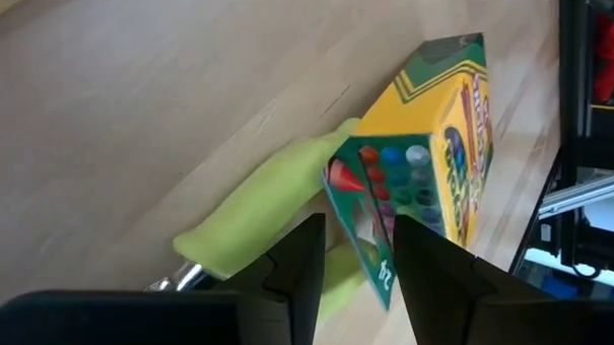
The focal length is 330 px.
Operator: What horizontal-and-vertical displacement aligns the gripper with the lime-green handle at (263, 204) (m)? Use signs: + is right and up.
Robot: (-0.029, +0.012)
